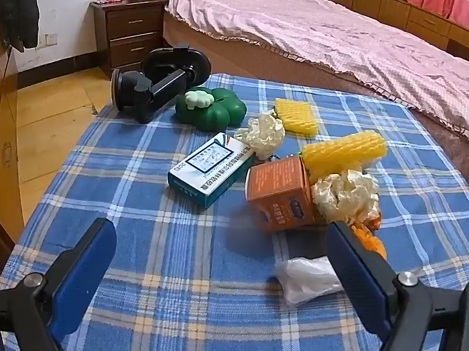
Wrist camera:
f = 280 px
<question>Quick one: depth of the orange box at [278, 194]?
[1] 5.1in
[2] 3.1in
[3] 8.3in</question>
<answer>3</answer>
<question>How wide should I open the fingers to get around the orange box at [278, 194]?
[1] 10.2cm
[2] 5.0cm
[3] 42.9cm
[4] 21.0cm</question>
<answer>2</answer>
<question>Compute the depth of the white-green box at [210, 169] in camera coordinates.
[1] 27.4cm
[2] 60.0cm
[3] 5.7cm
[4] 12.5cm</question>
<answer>1</answer>
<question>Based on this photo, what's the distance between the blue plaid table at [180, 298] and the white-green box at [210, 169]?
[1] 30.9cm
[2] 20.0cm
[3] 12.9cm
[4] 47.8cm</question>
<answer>3</answer>
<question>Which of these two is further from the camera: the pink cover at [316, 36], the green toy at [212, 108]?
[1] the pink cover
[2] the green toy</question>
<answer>1</answer>
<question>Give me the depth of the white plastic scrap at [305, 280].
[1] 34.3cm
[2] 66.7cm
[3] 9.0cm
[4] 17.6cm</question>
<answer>4</answer>
